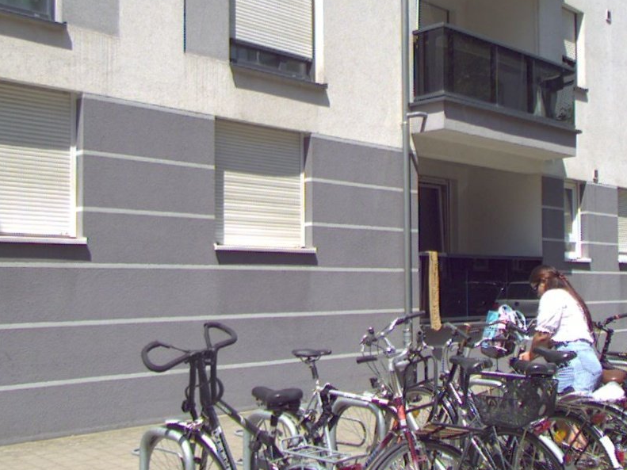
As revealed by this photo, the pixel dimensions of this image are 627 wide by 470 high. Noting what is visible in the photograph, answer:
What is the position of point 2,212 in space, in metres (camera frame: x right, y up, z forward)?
(-2.71, 0.19, 6.71)

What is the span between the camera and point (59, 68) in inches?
275

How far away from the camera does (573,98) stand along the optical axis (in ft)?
44.4

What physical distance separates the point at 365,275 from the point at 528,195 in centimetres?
448

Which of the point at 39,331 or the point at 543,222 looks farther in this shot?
the point at 543,222

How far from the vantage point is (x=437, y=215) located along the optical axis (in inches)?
546

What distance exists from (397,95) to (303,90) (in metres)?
1.67

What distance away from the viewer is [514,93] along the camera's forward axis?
43.5ft

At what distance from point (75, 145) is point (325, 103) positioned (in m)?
3.25

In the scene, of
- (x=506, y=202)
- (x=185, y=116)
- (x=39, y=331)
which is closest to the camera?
(x=39, y=331)

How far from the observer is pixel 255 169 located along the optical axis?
875cm

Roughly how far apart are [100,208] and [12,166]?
860 millimetres

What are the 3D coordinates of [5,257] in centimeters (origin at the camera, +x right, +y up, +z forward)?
(-262, -18, 653)

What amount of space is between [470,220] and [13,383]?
908 centimetres

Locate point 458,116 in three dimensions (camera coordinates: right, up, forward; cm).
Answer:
(184, 145, 1027)

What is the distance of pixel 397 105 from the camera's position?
10290 millimetres

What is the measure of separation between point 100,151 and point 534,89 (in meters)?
8.06

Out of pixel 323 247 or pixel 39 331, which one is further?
pixel 323 247

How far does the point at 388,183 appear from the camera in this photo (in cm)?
1008

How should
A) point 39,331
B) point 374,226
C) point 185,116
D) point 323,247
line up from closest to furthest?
1. point 39,331
2. point 185,116
3. point 323,247
4. point 374,226

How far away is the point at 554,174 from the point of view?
1299cm

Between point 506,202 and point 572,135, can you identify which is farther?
point 506,202

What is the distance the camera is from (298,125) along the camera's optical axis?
910 centimetres
